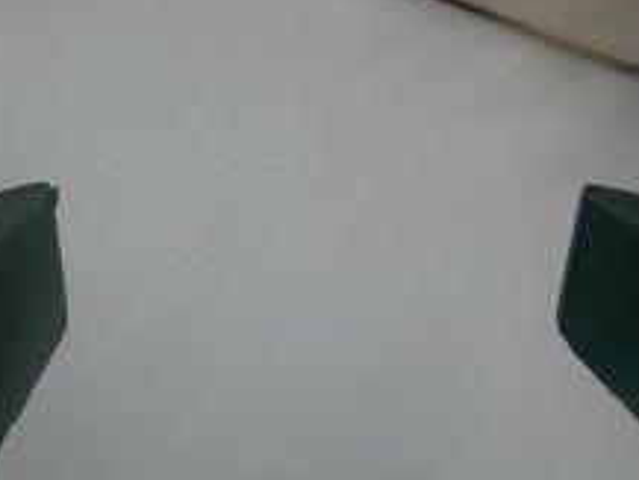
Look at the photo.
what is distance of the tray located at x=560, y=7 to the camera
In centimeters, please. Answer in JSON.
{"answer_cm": 38.2}
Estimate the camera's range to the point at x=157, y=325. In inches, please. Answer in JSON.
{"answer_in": 7.8}
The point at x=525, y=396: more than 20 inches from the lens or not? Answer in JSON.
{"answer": false}
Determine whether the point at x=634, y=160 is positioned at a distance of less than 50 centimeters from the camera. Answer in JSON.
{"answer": true}
